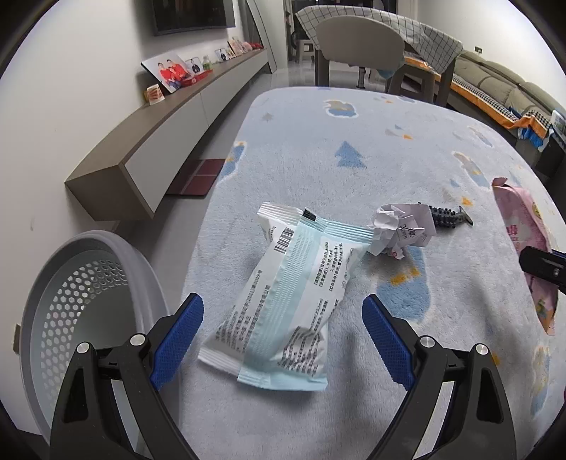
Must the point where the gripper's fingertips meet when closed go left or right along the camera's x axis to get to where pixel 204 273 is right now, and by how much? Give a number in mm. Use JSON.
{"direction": "left", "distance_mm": 57}

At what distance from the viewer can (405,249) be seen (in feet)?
0.496

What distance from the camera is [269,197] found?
190 mm

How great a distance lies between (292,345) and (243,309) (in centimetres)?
3.0

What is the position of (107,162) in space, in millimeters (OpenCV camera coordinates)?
(-457, -192, 402)

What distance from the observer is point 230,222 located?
0.176m

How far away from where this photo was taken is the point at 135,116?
0.610 m

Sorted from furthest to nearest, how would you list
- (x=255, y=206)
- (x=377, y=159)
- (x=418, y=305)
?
(x=377, y=159)
(x=255, y=206)
(x=418, y=305)

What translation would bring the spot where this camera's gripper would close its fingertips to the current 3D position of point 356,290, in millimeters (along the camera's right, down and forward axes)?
(49, 1, 5)

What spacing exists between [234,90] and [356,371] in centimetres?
146.8

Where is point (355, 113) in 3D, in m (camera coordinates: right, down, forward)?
(0.119, -0.202, 0.302)

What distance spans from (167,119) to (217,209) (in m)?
0.586

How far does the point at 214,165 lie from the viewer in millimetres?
955

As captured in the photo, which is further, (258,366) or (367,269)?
(367,269)

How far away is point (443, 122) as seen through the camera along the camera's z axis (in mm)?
311

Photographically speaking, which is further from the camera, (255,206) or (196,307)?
(255,206)

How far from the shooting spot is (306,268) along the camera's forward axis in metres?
0.107

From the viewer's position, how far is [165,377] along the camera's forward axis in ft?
0.199

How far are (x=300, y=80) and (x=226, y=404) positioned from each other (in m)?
2.651

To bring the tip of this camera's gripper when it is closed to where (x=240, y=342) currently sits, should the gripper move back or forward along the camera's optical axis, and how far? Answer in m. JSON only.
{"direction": "back", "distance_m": 0.032}

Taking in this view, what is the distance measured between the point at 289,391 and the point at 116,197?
62.7 centimetres

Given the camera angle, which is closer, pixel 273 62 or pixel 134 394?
pixel 134 394

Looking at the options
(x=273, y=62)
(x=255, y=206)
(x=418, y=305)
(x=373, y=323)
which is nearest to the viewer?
(x=373, y=323)

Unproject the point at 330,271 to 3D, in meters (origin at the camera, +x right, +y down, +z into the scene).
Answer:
(0.024, 0.018, 0.108)

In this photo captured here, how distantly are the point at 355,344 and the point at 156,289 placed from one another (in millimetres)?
137

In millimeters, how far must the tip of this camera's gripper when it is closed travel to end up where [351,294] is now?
46

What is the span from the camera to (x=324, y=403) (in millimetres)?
95
